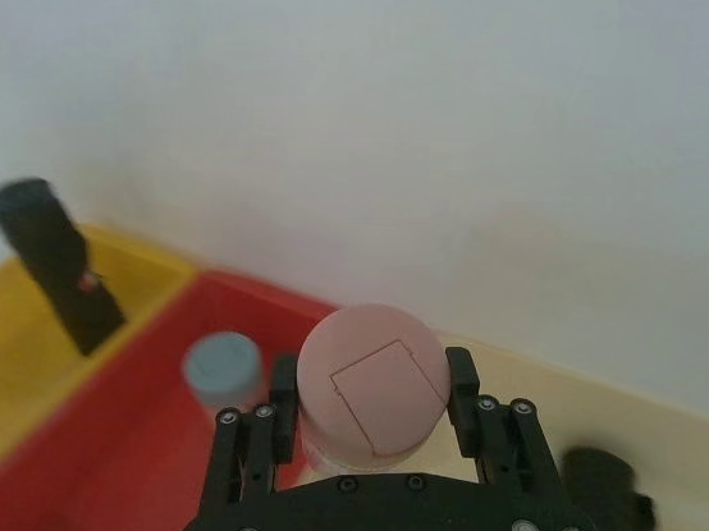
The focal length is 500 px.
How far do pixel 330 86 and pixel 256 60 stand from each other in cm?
5.9

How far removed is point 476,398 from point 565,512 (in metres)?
0.054

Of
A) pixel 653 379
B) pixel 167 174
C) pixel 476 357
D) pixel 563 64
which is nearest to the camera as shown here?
pixel 563 64

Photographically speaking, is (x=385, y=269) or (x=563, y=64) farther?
(x=385, y=269)

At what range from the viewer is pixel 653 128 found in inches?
8.68

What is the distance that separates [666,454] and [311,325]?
0.258 metres

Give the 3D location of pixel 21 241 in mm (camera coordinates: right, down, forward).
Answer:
(-225, -16, 335)

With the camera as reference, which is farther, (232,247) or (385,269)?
(232,247)

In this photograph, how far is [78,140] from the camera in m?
0.501

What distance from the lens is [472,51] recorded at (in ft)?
0.802

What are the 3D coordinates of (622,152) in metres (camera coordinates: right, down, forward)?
(0.125, -0.053, 0.234)

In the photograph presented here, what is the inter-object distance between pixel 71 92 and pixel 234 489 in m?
0.459

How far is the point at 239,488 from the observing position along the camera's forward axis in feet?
0.417

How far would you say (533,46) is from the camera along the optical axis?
0.228 meters

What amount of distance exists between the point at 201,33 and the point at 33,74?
0.241 m

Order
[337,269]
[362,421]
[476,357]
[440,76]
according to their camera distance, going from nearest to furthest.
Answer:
1. [362,421]
2. [440,76]
3. [476,357]
4. [337,269]

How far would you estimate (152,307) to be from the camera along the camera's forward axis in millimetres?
406

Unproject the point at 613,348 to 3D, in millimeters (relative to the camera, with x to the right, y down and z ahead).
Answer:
(158, 51, 306)

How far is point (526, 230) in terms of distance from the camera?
0.291 metres

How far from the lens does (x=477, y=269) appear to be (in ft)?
1.087

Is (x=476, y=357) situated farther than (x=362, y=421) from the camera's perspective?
Yes

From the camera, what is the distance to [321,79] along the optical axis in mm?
306

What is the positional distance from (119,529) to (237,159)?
28.3 centimetres
